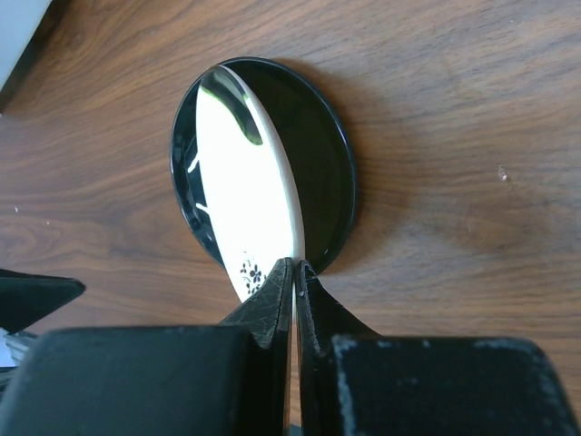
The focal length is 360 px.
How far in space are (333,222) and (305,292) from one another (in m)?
0.11

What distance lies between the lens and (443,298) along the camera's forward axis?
0.678ft

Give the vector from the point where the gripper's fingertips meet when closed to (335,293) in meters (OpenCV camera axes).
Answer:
(0.027, 0.030, 0.097)

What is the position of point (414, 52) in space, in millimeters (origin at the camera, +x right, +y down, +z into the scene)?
(59, -86, 178)

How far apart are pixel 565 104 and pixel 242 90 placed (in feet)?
0.47

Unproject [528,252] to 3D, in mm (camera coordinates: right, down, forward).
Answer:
(115, 14, 176)

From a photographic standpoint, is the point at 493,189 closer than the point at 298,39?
Yes

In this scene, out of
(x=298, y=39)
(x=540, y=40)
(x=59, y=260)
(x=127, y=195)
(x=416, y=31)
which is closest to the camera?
(x=540, y=40)

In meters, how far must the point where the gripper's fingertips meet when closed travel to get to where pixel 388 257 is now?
0.09

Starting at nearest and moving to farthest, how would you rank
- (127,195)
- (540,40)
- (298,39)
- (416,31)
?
(540,40)
(416,31)
(298,39)
(127,195)

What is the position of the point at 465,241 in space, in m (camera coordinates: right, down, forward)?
(0.090, 0.009, 0.191)

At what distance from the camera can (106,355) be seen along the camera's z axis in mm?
32

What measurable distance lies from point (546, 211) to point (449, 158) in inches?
2.01

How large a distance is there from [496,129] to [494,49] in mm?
36

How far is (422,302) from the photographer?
0.704 ft

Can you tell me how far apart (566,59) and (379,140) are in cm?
8.7

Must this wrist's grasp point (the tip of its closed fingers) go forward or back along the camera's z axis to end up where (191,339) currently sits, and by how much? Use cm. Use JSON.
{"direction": "back", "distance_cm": 11.6}

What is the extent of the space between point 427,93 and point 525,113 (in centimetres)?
4.6

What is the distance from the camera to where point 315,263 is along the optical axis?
8.42 inches

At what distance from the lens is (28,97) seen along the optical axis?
39.3 centimetres

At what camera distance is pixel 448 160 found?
0.604 ft

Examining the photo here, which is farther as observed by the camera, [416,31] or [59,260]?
[59,260]

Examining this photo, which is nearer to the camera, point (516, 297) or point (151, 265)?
point (516, 297)

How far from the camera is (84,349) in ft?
0.11

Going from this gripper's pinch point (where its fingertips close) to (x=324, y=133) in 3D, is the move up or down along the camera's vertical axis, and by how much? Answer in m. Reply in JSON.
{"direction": "up", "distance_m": 0.069}

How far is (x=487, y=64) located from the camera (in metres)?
0.16

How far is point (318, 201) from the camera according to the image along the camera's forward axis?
0.678ft
